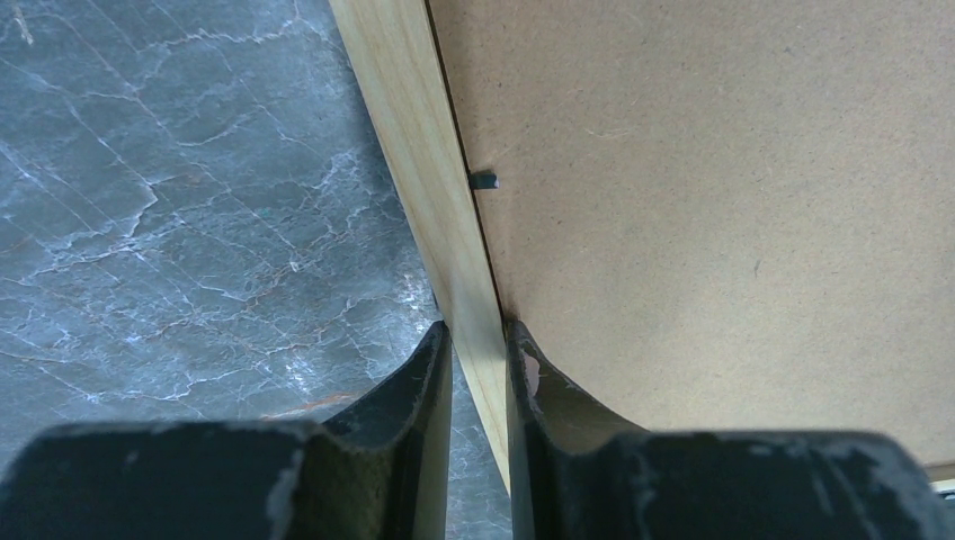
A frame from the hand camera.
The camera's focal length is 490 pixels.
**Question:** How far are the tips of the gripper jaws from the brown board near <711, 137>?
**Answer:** 8.2 centimeters

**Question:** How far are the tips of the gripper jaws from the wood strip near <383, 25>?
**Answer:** 8.9 centimeters

